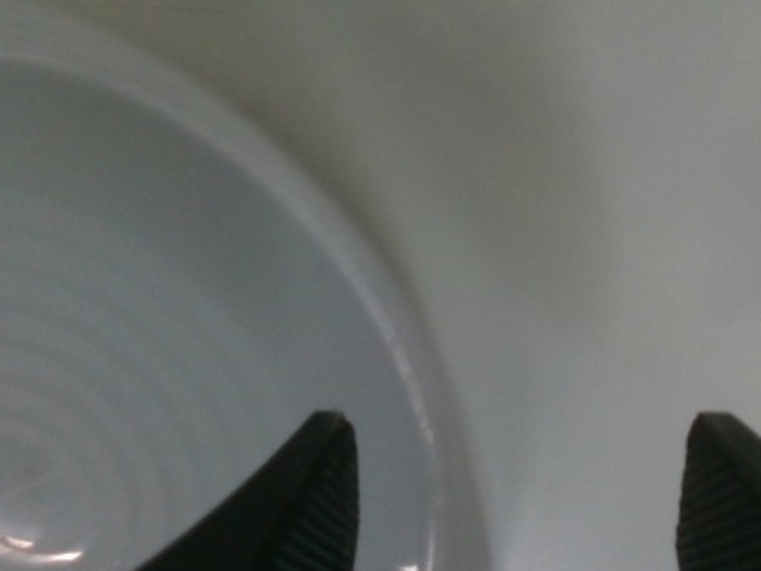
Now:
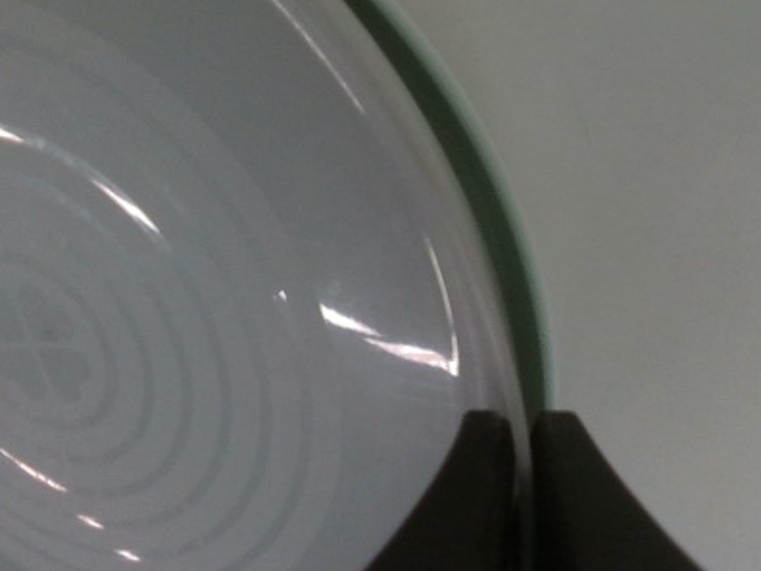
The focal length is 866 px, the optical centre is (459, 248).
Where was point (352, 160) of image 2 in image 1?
out of view
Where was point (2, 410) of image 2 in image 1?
out of view
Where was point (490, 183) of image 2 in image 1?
out of view
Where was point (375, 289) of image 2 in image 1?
out of view
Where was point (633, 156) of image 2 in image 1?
out of view
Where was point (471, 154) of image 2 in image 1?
out of view
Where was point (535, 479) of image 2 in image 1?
on the gripper
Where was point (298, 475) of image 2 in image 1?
out of view
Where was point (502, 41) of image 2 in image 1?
out of view
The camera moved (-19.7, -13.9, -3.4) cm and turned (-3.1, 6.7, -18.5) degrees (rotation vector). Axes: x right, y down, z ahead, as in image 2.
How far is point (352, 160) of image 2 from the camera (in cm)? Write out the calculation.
In image 1: out of view, so can't triangulate
Depth ≈ 12.7 cm
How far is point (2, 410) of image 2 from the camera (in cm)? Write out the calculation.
In image 1: out of view, so can't triangulate
Depth ≈ 15.0 cm
